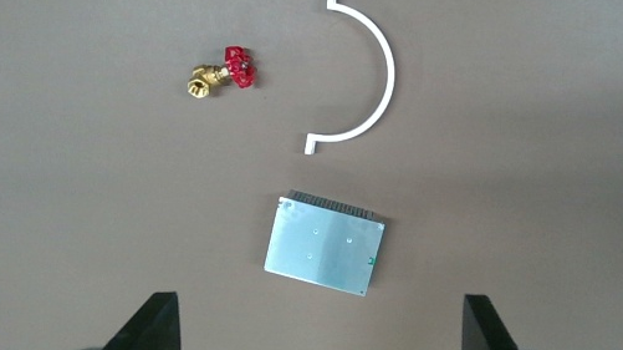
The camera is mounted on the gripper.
In the direction the gripper is pointing, how far off is the grey box at (323, 252), in mm?
approx. 415 millimeters
